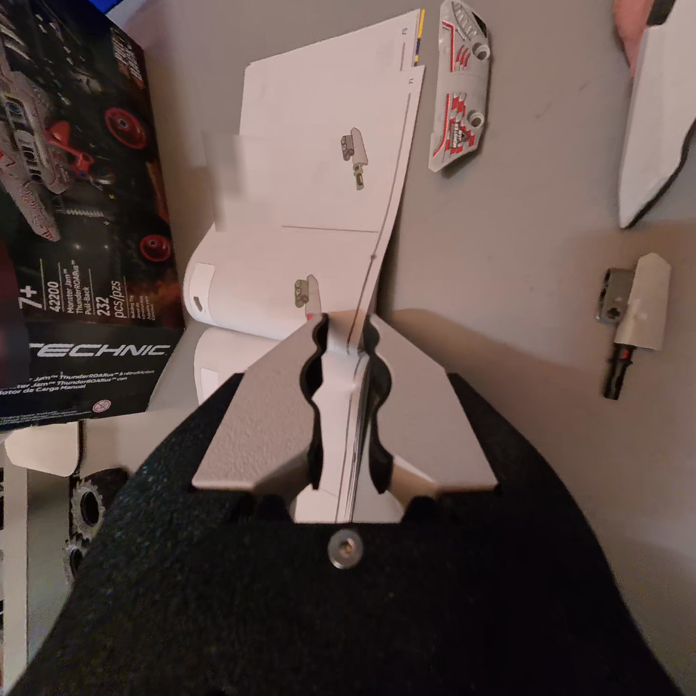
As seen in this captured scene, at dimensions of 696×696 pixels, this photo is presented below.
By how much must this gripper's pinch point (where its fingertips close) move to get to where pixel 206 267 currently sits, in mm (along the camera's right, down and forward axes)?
(-96, -40, 46)

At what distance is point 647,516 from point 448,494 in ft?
0.422

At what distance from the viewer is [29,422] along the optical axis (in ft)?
0.631

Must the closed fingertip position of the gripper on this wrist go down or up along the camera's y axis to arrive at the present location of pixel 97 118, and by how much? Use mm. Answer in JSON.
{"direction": "up", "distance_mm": 151}

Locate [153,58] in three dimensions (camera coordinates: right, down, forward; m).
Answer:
(-0.172, -0.255, 0.257)

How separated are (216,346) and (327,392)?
0.288 ft

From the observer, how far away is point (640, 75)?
95mm

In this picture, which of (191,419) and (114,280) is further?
(114,280)

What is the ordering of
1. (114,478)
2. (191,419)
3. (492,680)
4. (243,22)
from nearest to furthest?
(492,680)
(191,419)
(243,22)
(114,478)

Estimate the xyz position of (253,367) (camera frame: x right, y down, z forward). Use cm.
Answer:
(-3.2, 0.7, 9.9)

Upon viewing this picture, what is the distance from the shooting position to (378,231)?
0.167 meters

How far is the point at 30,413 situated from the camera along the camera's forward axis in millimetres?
189

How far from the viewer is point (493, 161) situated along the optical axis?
149mm

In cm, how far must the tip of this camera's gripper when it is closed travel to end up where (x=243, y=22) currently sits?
24.8

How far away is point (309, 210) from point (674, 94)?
15.9 centimetres

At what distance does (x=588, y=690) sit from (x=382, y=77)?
245 mm

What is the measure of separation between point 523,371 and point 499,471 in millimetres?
94

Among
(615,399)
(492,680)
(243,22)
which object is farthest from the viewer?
(243,22)

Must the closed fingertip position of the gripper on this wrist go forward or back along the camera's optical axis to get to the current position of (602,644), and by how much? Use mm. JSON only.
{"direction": "back", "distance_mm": 112}

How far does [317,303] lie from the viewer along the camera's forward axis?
6.68 inches

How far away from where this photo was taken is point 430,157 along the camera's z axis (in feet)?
0.484

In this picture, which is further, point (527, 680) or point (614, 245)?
point (614, 245)

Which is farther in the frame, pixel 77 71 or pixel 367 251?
pixel 77 71

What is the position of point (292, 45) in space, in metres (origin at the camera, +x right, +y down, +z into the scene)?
(-0.038, -0.206, 0.199)

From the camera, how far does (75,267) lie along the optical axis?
0.592 feet

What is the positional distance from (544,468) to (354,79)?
22.7cm

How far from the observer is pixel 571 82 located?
13.6 cm
